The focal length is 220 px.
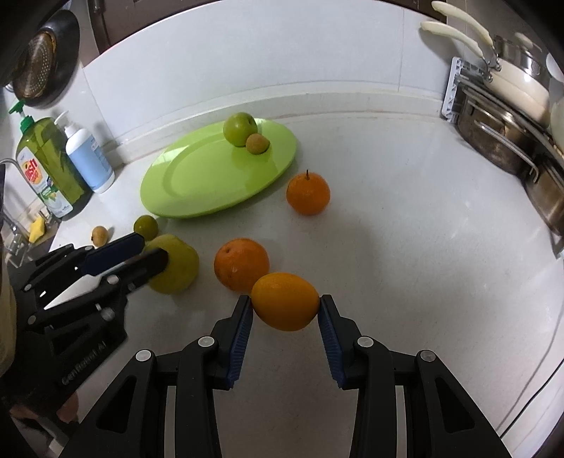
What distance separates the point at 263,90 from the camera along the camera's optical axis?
31.2 centimetres

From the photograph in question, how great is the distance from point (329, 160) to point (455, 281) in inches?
8.04

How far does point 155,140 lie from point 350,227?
0.382m

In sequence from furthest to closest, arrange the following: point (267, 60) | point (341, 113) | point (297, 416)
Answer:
point (341, 113), point (267, 60), point (297, 416)

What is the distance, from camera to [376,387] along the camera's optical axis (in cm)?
5.1

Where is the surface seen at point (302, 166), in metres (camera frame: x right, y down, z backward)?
(0.022, -0.094, -0.258)

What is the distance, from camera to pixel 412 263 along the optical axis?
0.559 ft

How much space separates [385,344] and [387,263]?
7.0cm

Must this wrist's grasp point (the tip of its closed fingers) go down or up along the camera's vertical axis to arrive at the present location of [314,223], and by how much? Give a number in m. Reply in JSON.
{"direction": "up", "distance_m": 0.055}

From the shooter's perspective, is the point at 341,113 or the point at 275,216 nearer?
the point at 275,216

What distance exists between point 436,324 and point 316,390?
10.8 centimetres

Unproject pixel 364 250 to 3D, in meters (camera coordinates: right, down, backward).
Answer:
(0.070, 0.007, -0.184)

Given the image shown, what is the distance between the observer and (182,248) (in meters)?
0.154

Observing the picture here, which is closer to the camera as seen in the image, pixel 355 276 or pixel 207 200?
pixel 355 276

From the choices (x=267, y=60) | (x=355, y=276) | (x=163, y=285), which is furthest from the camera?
(x=267, y=60)

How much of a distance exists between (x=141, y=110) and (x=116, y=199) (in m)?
0.174

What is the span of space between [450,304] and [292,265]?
5.81 inches

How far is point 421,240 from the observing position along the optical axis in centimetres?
18.3

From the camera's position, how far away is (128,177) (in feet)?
1.024

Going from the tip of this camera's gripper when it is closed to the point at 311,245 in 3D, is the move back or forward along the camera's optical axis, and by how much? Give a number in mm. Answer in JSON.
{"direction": "forward", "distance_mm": 63}

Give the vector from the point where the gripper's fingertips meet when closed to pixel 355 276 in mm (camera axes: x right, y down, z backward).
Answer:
(56, -8, -42)

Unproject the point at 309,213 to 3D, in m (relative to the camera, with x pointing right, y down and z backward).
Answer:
(0.023, -0.027, -0.202)

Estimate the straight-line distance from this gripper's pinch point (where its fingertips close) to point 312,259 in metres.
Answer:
0.063

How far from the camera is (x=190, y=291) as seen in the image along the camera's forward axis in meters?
0.177

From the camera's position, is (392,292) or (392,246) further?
(392,246)

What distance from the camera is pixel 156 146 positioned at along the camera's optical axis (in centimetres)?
34.0

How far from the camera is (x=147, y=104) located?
0.907 ft
